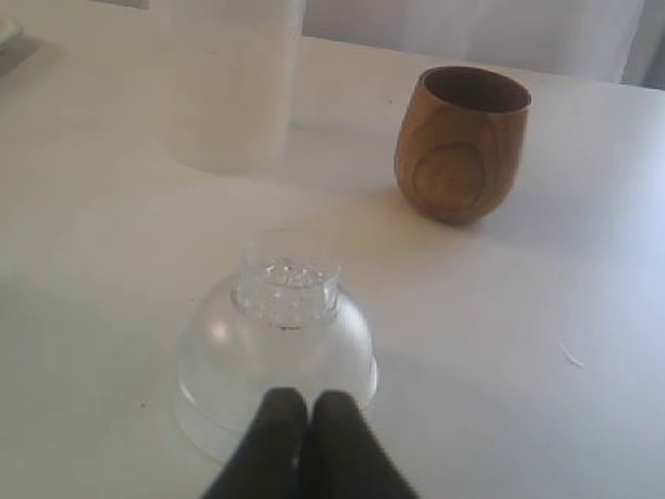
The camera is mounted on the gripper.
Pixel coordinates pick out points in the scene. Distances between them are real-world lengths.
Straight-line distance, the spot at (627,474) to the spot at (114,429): 8.4 inches.
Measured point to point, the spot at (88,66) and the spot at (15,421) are 15.1 inches apart.
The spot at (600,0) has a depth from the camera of 28.3 inches.
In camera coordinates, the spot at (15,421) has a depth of 12.4 inches.
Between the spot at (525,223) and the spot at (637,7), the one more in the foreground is the spot at (525,223).
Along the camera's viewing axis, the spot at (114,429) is 12.5 inches out.
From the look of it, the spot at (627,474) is 13.2 inches from the camera.
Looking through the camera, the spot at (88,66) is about 24.6 inches away.
